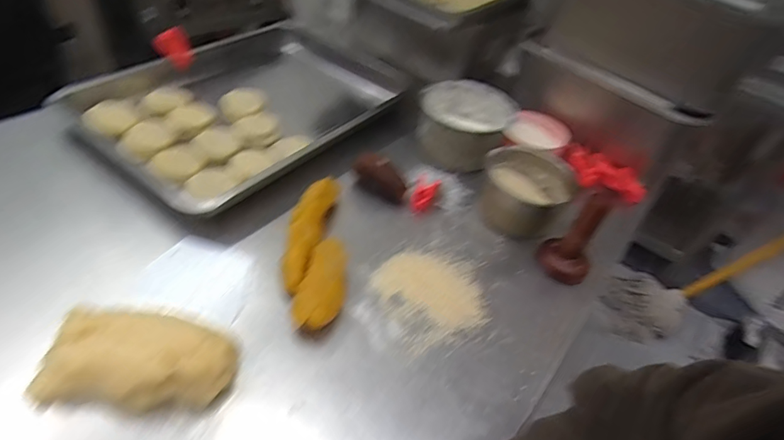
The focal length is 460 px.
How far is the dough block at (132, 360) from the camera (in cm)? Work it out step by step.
Endpoints: (46, 353), (238, 369)
Real size ≈ 17.9 cm
Size in the image = √((238 - 46)² + (369 - 353)²) = 193 px
Distance = focal length · real size / size in the image = 460 · 17.9 / 193 = 42.7 cm
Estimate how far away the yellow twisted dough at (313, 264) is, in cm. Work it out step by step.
Endpoints: (317, 180), (317, 331)
Real size ≈ 18.3 cm
Size in the image = 331 - 180 = 151 px
Distance = focal length · real size / size in the image = 460 · 18.3 / 151 = 55.7 cm
